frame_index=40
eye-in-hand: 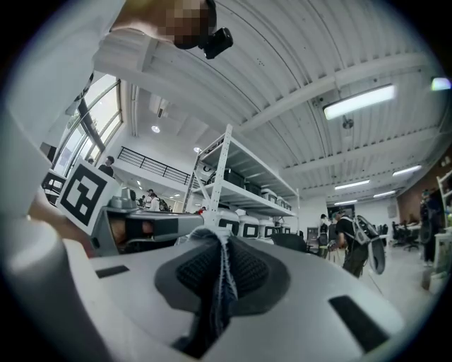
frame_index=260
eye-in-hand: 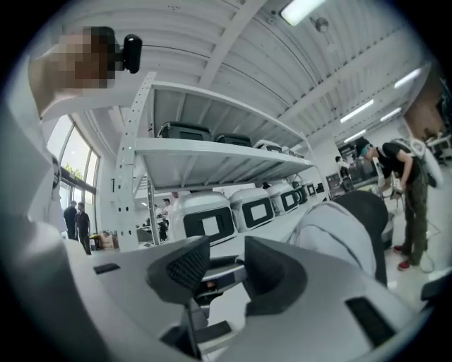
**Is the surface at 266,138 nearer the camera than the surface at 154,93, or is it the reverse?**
the surface at 154,93

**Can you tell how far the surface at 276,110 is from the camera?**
1.99 metres

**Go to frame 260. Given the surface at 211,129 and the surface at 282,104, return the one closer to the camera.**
the surface at 211,129

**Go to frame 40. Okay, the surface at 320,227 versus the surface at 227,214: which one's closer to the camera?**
the surface at 227,214

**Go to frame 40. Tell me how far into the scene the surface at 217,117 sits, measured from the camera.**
1.55 metres

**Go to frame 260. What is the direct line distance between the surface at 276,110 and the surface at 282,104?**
0.19 metres

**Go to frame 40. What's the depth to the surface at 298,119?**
1.49 metres

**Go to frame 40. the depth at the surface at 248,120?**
1.74 metres

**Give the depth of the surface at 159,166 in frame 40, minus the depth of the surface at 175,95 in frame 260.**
4.81 metres

